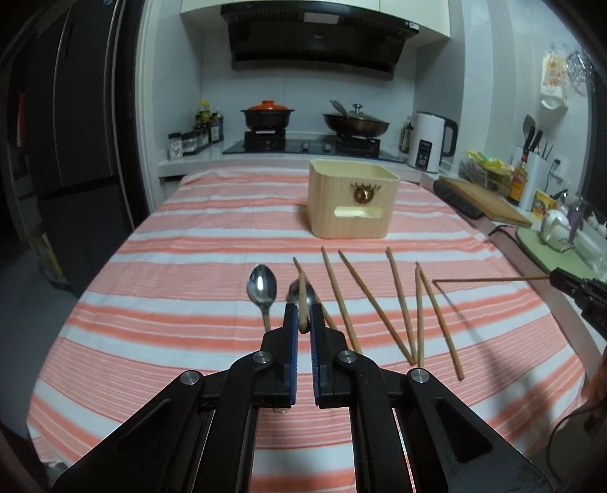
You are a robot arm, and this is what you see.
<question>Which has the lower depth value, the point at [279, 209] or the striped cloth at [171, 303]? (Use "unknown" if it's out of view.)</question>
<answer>The striped cloth at [171, 303].</answer>
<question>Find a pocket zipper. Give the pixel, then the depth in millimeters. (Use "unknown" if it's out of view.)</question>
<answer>unknown</answer>
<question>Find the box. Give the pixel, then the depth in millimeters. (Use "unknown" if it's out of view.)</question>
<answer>[353, 205], 411 mm</answer>
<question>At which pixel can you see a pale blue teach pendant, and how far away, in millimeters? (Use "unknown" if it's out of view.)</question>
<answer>unknown</answer>
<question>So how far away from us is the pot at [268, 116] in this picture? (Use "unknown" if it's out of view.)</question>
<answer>Approx. 895 mm.</answer>
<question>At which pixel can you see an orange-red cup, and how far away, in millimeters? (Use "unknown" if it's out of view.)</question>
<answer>unknown</answer>
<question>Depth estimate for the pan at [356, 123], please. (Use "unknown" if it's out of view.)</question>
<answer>Approx. 875 mm.</answer>
